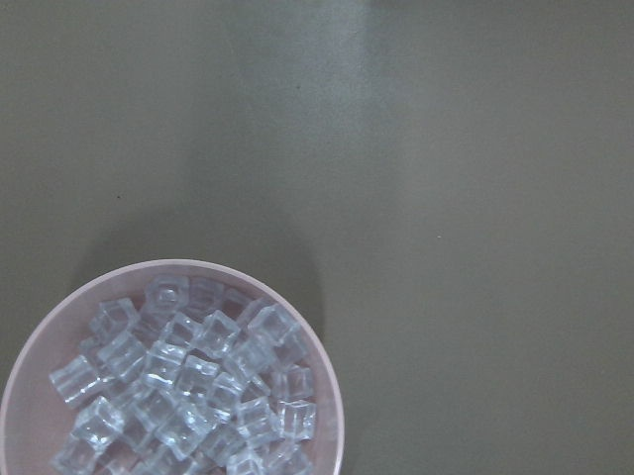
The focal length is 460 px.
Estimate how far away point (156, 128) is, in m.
0.377
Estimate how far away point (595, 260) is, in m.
0.381
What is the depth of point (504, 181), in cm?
38.3
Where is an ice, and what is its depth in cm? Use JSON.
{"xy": [75, 381], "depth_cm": 29.5}
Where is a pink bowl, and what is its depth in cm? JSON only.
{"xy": [36, 420], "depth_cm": 28.3}
